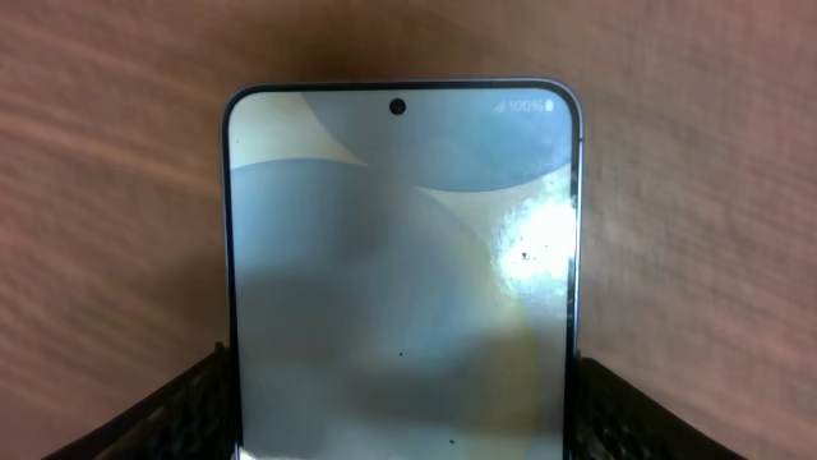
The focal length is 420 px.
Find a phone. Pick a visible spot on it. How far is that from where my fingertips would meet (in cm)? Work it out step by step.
Where the fingertips would meet: at (405, 377), depth ~ 9.5 cm
Phone: at (404, 183), depth ~ 7.9 cm
Forward = object depth - fingertip depth = 7.9 - 9.5 = -1.6 cm
Right of the fingertips ~ 0.0 cm
Down from the fingertips ~ -4.3 cm
Distance = sqrt(forward**2 + right**2 + down**2) = sqrt((-1.6)**2 + 0.0**2 + (-4.3)**2) = 4.6 cm
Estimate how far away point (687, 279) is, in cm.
9.6
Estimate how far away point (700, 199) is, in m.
0.094
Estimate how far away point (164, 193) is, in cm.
10.0
